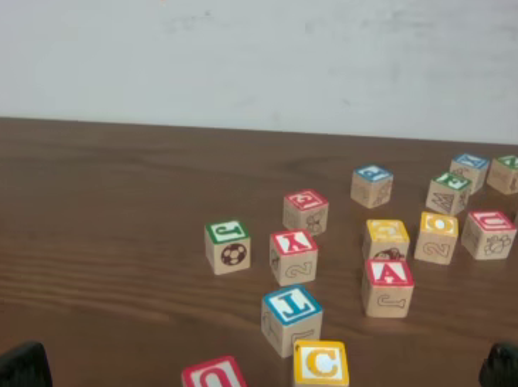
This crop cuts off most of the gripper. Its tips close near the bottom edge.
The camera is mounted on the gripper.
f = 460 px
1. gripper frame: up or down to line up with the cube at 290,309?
Down.
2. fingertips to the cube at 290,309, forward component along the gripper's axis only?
Approx. 16.6 cm.
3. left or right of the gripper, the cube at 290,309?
Right!
